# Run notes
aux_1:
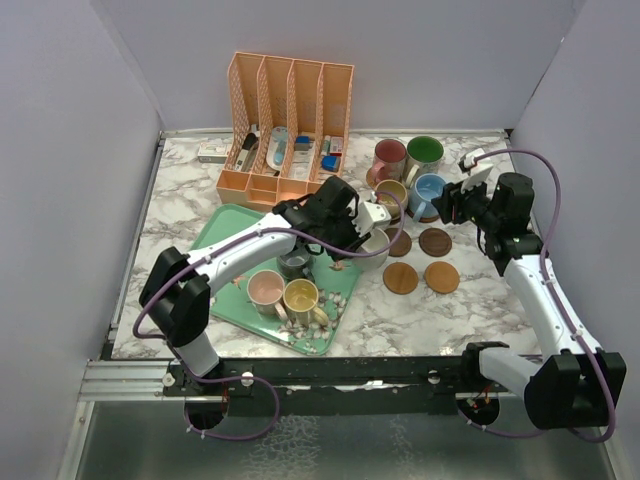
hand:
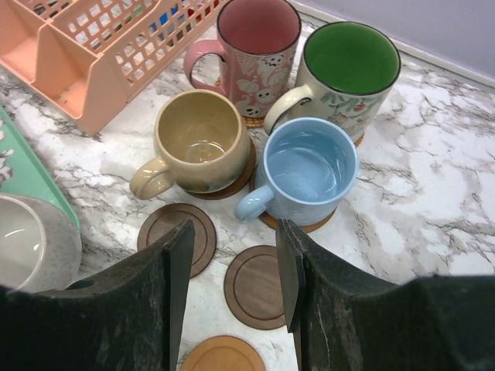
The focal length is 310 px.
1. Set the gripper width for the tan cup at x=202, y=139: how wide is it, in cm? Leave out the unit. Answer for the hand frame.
9.5
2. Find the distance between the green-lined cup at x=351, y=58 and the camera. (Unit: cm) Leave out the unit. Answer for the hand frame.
35.3
